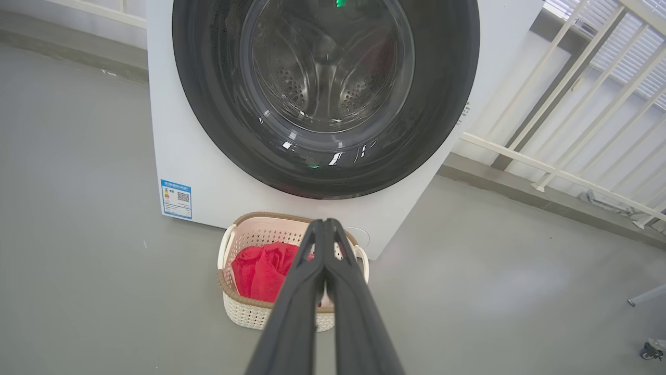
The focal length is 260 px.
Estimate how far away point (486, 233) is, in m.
1.076
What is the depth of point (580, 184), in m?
1.564
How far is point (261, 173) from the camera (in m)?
0.510
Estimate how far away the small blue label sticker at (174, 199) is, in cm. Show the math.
Actual size: about 7.2 cm
Opposite edges: (162, 200), (191, 199)
Size in pixels = sqrt((191 - 162)^2 + (200 - 199)^2) = 29 px
Depth = focal length * actual size / size in pixels = 260 * 7.2 / 29 = 64.6 cm
